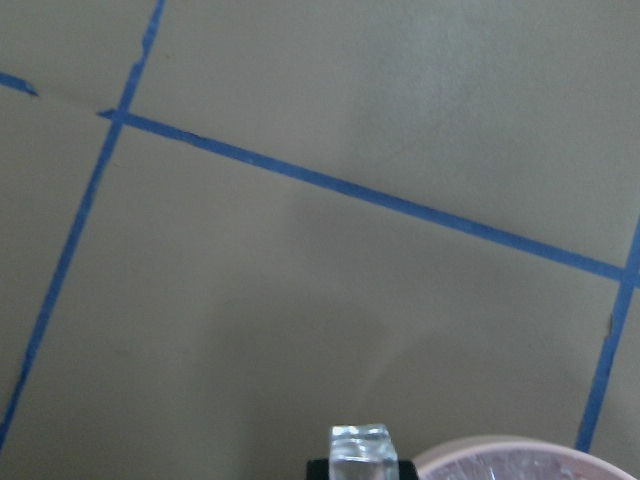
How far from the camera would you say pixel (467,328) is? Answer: 35 centimetres
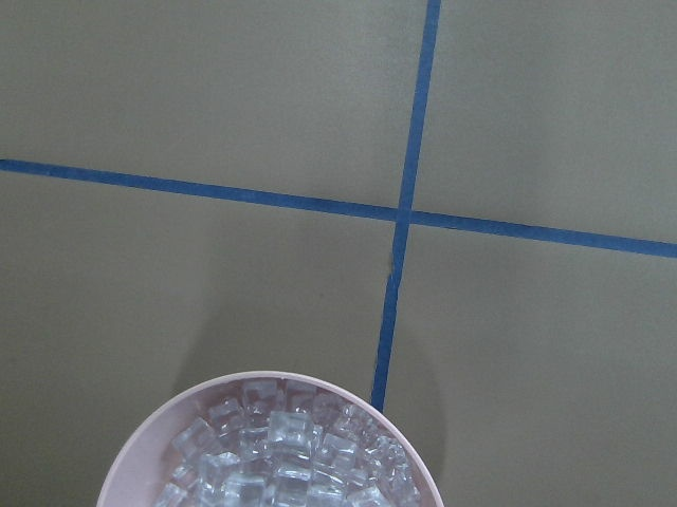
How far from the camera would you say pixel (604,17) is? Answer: 37 centimetres
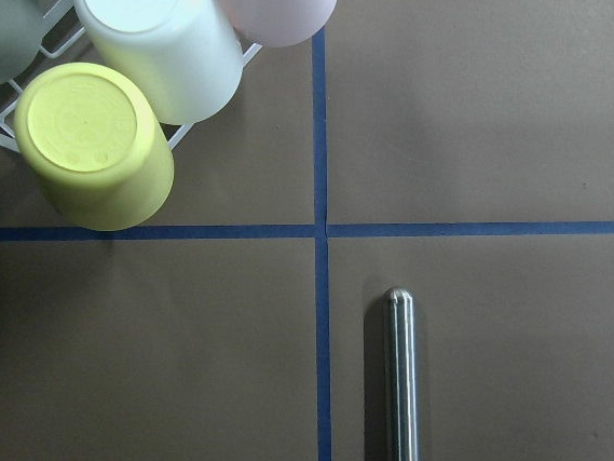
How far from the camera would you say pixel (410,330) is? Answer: 36 centimetres
